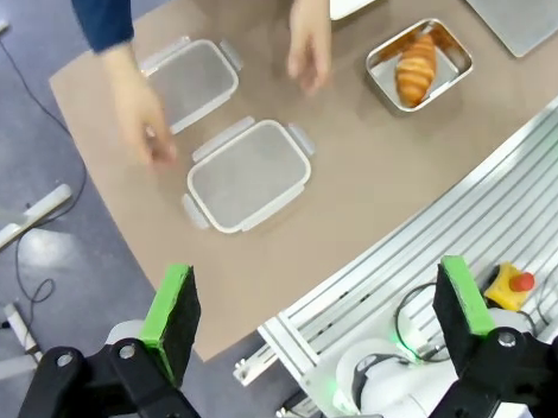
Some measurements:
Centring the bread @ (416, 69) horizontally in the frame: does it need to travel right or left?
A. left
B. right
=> A
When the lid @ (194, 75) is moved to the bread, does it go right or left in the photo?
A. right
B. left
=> A
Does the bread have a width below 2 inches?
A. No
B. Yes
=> A
